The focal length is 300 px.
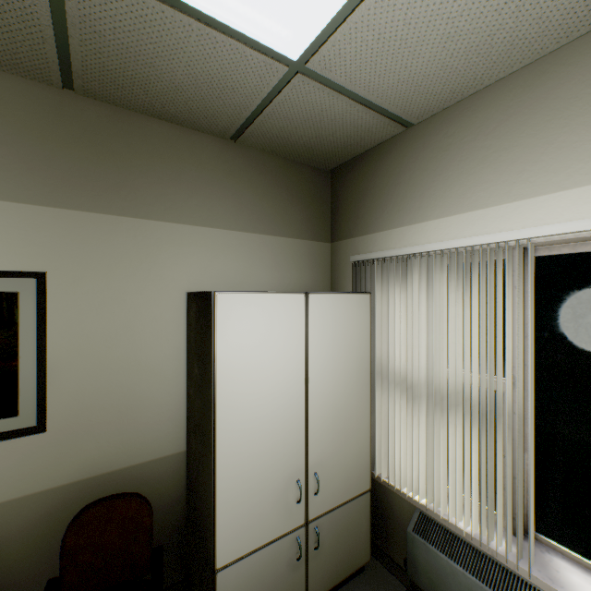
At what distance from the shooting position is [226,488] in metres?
1.60

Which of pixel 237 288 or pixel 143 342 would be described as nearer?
pixel 143 342

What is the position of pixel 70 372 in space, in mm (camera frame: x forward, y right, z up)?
(1733, -1319, -452)

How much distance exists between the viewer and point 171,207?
6.70 feet

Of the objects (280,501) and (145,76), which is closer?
(145,76)

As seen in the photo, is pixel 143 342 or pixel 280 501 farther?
pixel 143 342

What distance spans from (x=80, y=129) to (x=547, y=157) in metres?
2.57

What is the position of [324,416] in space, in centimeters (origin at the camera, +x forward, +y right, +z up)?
(198, 20, -81)

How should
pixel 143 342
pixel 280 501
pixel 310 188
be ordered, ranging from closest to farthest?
pixel 280 501, pixel 143 342, pixel 310 188

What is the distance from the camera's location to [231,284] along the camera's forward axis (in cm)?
229

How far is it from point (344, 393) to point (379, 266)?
98 centimetres

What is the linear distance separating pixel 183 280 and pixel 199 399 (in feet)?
2.71

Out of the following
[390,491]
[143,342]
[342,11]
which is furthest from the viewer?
[390,491]

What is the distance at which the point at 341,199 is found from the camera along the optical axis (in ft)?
8.93

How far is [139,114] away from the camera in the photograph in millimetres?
1936

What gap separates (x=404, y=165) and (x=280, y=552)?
268 cm

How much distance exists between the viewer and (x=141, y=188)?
6.37ft

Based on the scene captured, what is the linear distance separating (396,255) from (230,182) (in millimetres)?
1365

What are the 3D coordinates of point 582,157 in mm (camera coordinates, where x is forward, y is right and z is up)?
(1371, 1330, 641)

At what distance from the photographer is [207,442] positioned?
166 cm

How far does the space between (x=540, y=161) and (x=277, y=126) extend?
1.57m

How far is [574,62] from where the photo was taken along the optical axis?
54.8 inches

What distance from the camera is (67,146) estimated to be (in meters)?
1.73
